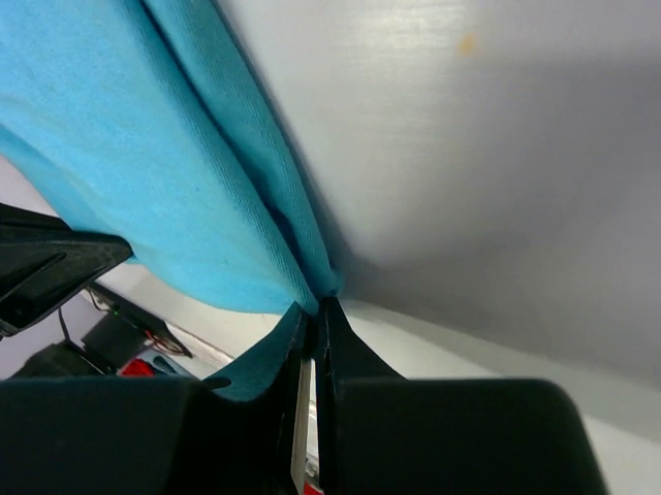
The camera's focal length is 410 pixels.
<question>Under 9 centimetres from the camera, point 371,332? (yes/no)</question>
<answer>no</answer>
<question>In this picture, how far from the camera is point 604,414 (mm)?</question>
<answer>120</answer>
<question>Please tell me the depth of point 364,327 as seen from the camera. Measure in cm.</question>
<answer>16.7</answer>
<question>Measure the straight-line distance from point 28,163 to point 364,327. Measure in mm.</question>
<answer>180</answer>
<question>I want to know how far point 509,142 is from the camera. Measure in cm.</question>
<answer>7.2</answer>
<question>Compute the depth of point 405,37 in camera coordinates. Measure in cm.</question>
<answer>6.7</answer>
